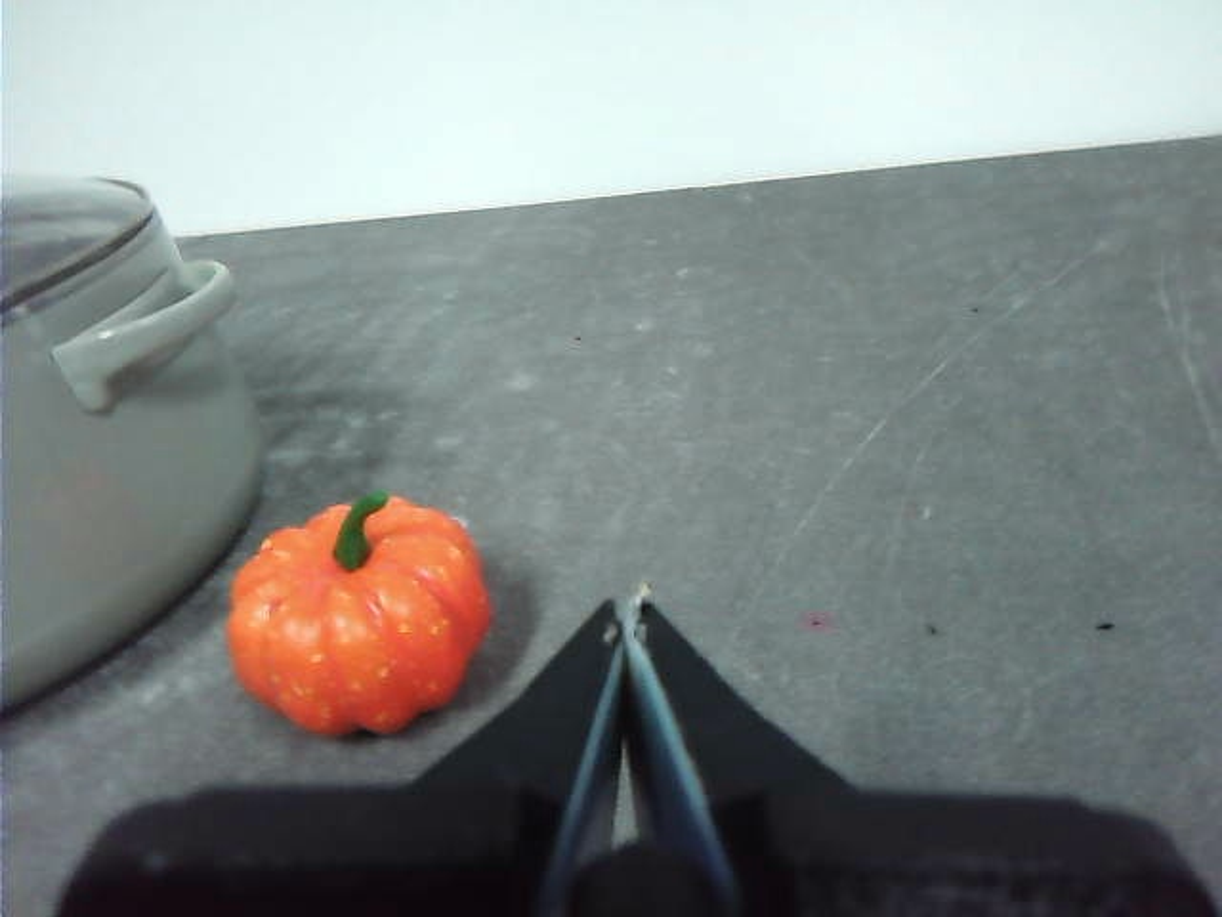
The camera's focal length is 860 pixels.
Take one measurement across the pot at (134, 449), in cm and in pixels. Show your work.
Actual size: about 18.3 cm
Edge pixels: (130, 186), (130, 633)
Apparent size = 633 - 186 = 447 px
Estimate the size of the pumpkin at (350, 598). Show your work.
Actual size: about 7.8 cm
Edge pixels: (322, 512), (395, 731)
Apparent size = sqrt((395 - 322)^2 + (731 - 512)^2) = 231 px
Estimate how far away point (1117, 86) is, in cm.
65.1
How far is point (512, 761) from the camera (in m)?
0.08
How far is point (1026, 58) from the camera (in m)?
0.65
